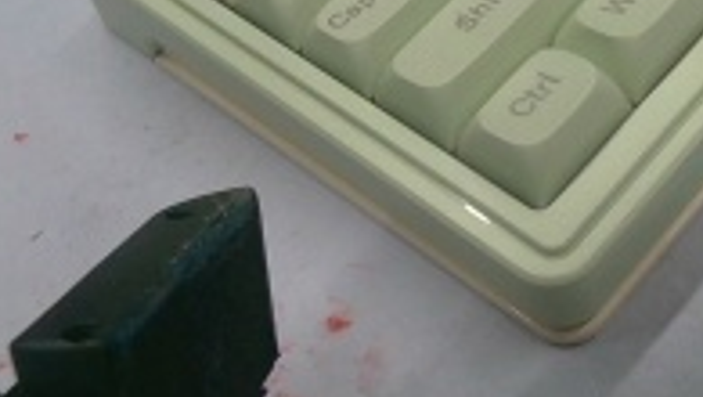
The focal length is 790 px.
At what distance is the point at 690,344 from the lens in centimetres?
11.6

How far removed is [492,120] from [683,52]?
0.034 meters

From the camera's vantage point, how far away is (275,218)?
0.530 ft

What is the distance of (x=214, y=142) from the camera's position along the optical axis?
0.179 m

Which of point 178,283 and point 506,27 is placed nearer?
point 178,283

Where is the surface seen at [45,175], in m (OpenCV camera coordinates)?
(-0.067, -0.004, 0.193)

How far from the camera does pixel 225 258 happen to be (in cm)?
9.6

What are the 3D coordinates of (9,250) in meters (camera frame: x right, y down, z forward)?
(-0.072, 0.012, 0.184)

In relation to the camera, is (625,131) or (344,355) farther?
(344,355)

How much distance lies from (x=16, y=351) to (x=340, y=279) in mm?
77

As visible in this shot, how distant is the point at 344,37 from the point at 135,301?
6.8 cm

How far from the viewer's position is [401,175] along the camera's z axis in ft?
0.417

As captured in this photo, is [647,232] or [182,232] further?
[647,232]

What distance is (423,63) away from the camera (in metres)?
0.126

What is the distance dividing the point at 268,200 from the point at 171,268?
78mm

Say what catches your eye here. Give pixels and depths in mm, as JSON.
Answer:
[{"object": "keyboard", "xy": [535, 88], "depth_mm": 117}]

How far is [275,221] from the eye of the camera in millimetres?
161

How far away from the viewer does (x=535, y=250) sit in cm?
11.3
